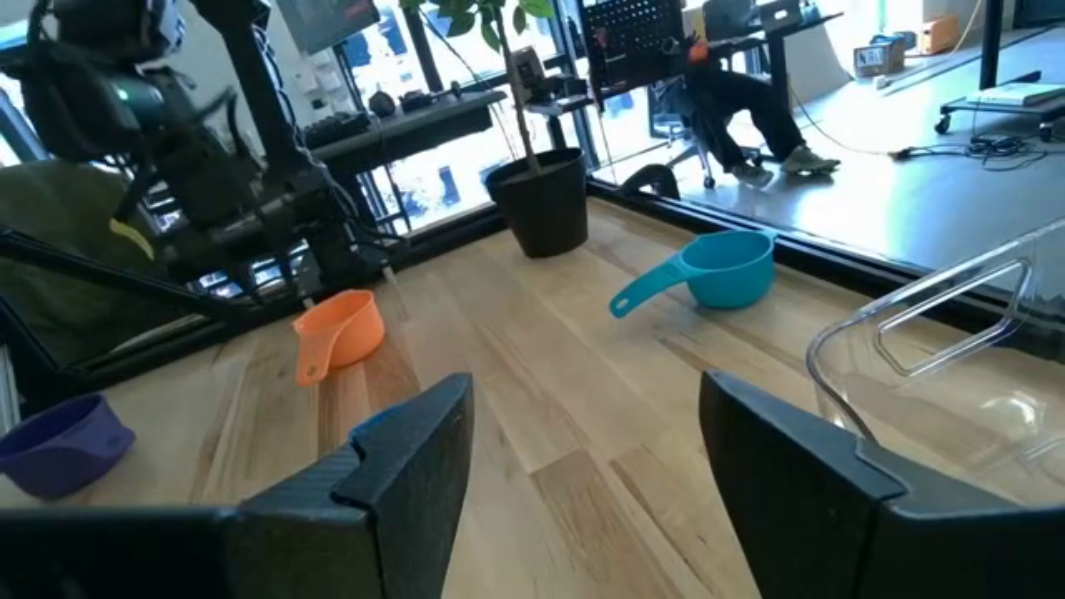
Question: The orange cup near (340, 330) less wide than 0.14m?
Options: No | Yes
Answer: Yes

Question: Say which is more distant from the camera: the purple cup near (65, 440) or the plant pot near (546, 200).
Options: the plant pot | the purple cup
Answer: the plant pot

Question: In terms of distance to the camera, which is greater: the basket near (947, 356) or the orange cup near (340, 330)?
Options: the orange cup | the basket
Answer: the orange cup

